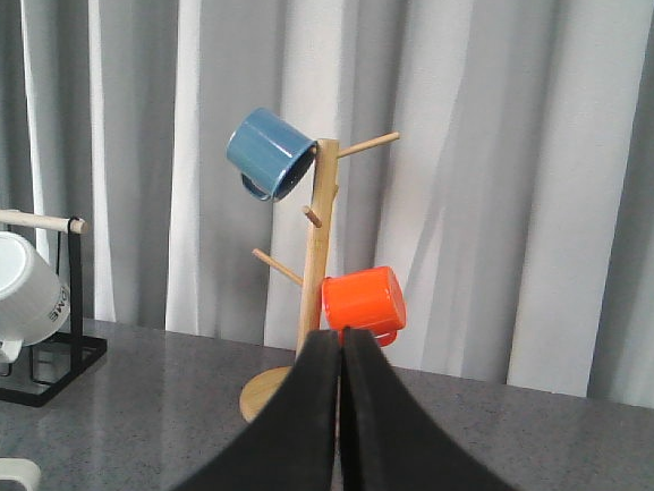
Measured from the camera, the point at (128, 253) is 76.0 centimetres away.
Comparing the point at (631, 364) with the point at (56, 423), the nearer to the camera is the point at (56, 423).
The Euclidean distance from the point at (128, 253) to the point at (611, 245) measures 60.1 centimetres.
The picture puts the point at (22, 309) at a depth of 53.7 centimetres.
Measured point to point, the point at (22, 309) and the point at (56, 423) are 11.4 centimetres apart.
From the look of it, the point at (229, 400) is 61.1 centimetres from the camera.
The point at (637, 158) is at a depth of 62.5 centimetres.
